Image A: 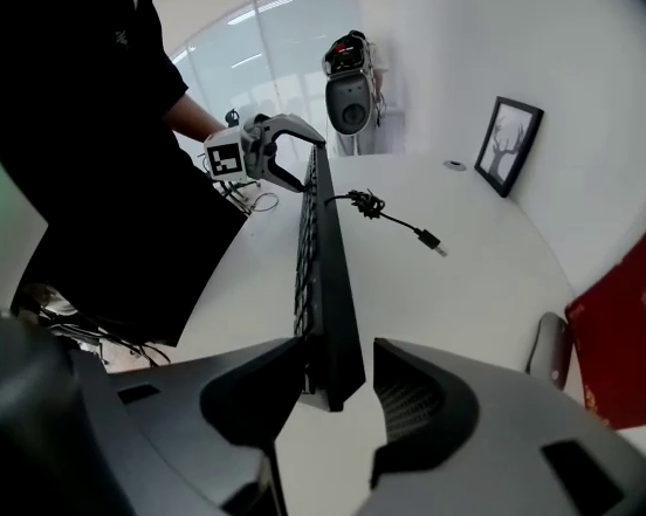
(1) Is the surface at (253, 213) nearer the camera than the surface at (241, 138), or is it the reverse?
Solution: The surface at (241, 138)
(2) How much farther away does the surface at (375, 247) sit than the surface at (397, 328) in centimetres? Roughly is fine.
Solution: Around 8 centimetres
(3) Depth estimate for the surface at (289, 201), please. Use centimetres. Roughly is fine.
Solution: Around 40 centimetres
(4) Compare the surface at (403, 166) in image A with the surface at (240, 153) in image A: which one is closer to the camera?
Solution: The surface at (240, 153) in image A
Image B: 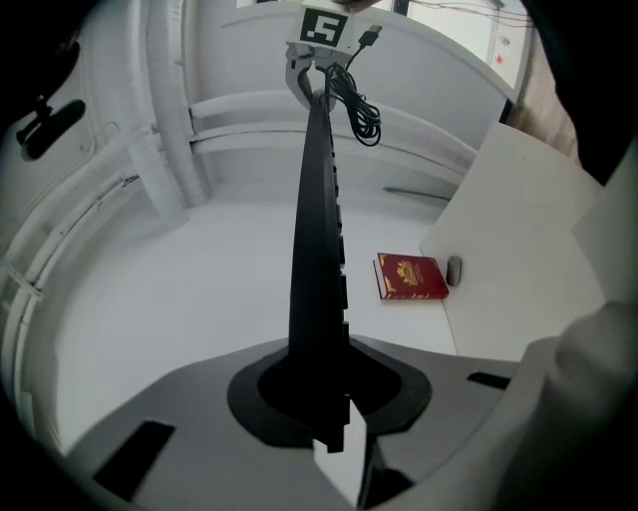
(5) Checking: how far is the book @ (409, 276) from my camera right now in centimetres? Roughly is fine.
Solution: Around 50 centimetres
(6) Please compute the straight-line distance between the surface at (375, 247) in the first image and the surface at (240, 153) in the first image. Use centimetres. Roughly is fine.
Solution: Around 26 centimetres
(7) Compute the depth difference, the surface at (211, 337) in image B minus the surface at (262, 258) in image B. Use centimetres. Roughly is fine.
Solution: Around -19 centimetres
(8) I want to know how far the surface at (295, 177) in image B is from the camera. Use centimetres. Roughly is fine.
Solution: Around 93 centimetres
